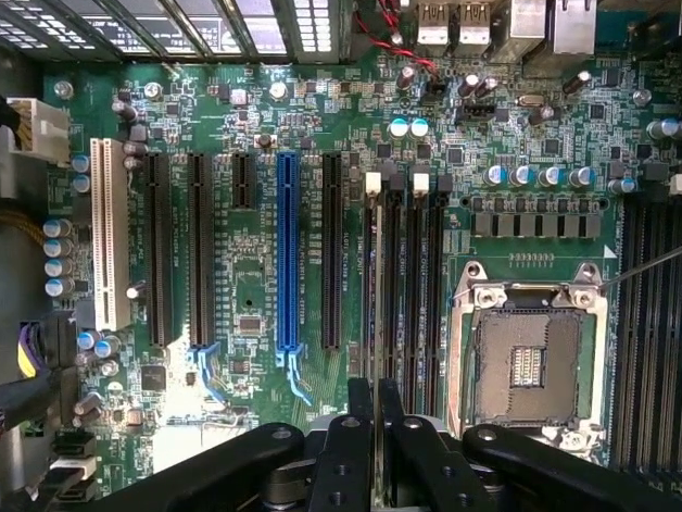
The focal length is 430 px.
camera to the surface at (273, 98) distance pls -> Around 0.199 m
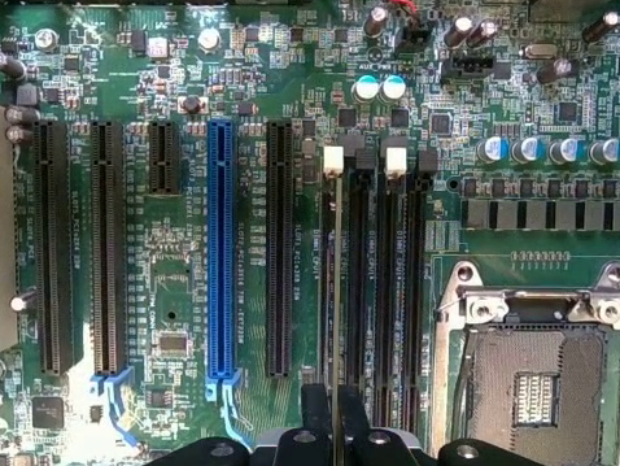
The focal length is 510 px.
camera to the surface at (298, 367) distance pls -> Around 0.188 m
